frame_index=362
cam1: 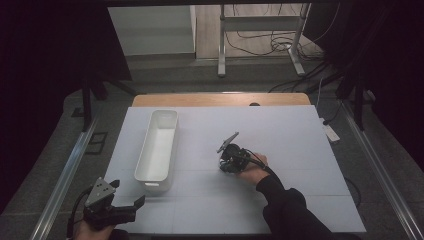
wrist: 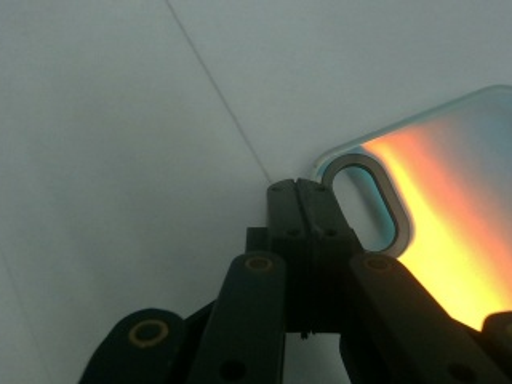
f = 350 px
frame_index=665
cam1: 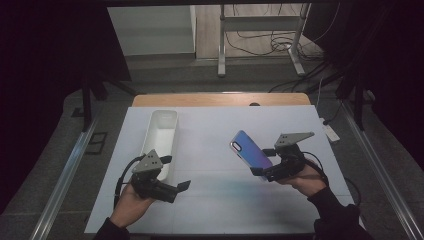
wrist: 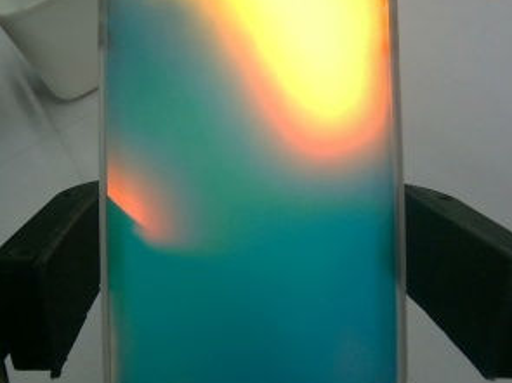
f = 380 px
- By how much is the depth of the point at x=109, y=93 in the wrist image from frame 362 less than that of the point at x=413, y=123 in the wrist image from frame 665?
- 0.151 m.
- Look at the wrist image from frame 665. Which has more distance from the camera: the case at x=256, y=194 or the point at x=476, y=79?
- The point at x=476, y=79.
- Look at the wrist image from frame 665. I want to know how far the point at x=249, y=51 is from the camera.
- Approximately 0.082 m.
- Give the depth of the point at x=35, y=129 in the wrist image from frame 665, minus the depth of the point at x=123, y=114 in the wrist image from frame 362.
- 0.195 m.
